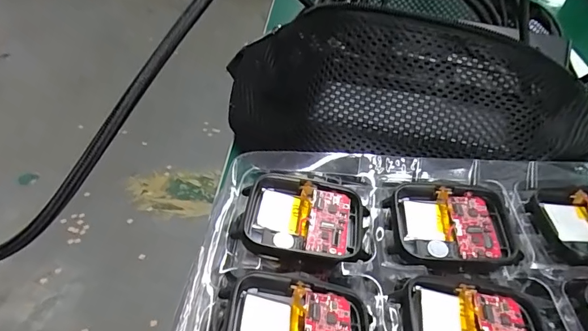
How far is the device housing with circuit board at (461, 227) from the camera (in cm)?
15.9
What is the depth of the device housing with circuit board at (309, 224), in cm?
15.8
